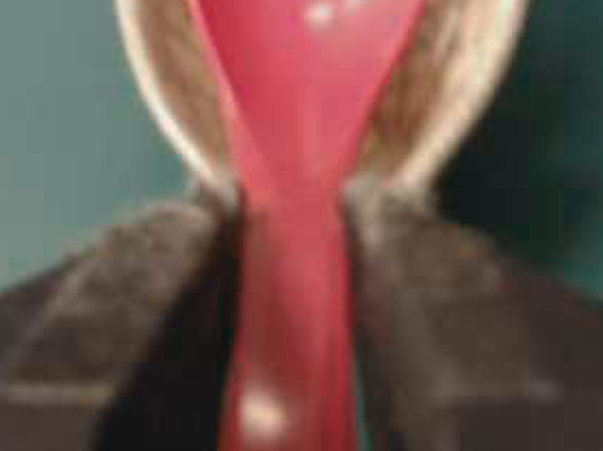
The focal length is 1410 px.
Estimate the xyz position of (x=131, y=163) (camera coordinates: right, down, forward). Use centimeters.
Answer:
(-2.8, -1.0, 23.6)

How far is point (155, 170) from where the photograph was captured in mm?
235

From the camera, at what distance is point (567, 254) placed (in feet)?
0.717

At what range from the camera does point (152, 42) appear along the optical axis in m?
0.214

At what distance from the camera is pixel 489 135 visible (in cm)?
23.1

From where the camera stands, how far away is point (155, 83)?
8.19 inches

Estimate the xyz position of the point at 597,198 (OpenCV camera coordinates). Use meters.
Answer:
(0.047, -0.004, 0.223)

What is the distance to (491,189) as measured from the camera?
0.226m

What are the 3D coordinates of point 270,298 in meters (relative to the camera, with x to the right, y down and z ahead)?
(-0.004, 0.008, 0.162)

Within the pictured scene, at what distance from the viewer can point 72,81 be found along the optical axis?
0.808 feet

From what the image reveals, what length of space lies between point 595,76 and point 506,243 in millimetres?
36

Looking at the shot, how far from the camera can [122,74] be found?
246 millimetres

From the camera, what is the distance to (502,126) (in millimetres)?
232
